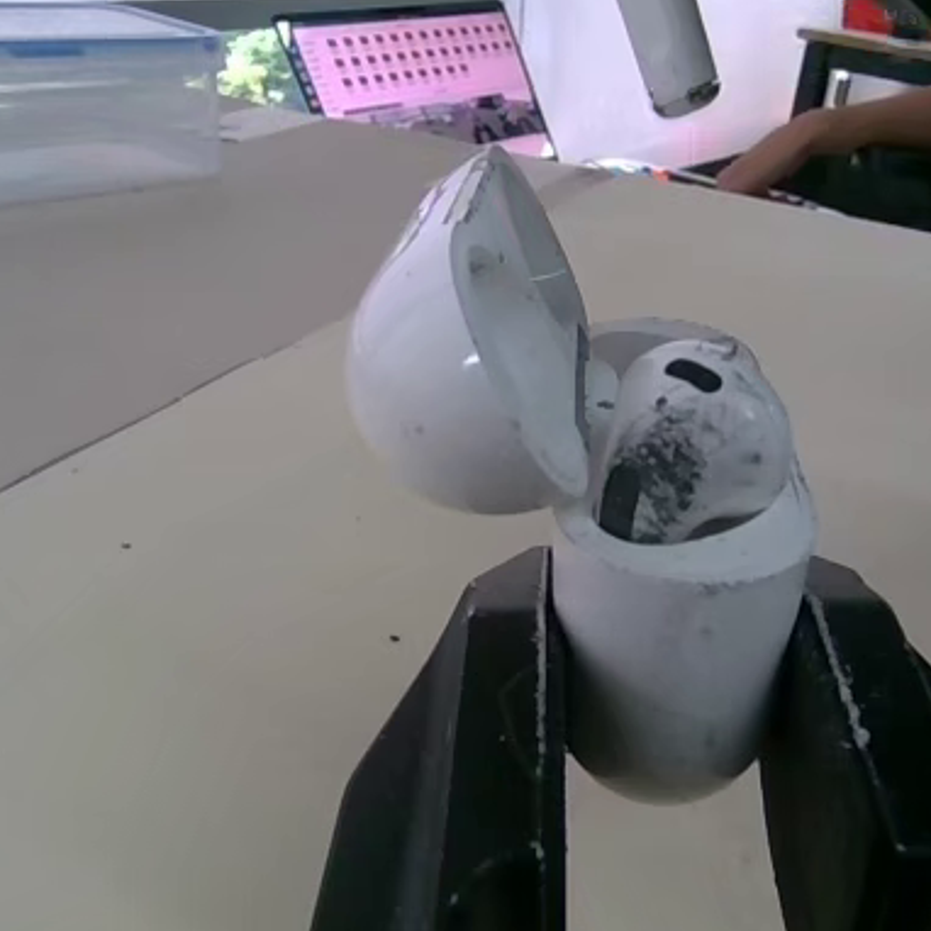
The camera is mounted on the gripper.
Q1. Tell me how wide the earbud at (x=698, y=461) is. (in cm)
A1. I'd say 1.4 centimeters.

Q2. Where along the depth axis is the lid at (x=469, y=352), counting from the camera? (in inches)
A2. Its depth is about 2.3 inches.

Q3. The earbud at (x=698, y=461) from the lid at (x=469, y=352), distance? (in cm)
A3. Somewhere around 1.9 centimeters.

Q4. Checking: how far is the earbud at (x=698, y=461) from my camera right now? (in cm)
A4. 6.8 centimeters from the camera.

